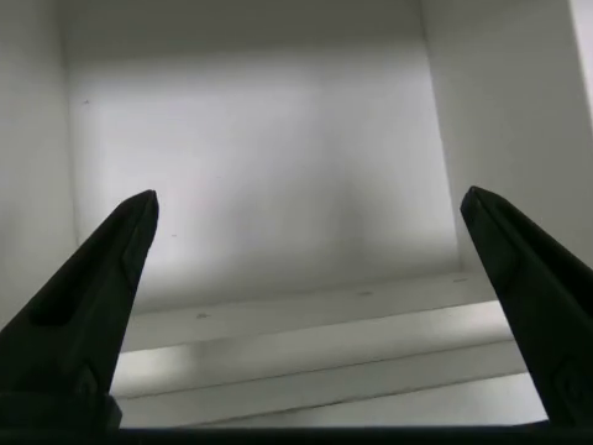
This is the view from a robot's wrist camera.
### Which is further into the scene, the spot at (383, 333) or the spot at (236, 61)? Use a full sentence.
Of the pair the spot at (383, 333) and the spot at (236, 61), the one farther out is the spot at (236, 61).

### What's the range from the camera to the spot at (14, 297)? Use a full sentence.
The distance from the camera to the spot at (14, 297) comes out to 20.3 cm.

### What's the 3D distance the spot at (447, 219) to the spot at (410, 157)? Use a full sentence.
As the crow flies, the spot at (447, 219) to the spot at (410, 157) is 5.9 cm.

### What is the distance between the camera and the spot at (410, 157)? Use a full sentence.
As far as I can tell, the spot at (410, 157) is 33.3 cm from the camera.

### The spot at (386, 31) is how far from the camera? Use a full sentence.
The spot at (386, 31) has a depth from the camera of 33.6 cm.

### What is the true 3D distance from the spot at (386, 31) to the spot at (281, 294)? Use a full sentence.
The segment joining the spot at (386, 31) and the spot at (281, 294) has a length of 23.1 cm.

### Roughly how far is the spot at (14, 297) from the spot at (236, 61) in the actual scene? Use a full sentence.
Measured in 3D, the distance from the spot at (14, 297) to the spot at (236, 61) is 22.2 cm.

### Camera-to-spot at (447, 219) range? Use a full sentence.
The depth at the spot at (447, 219) is 33.6 cm.

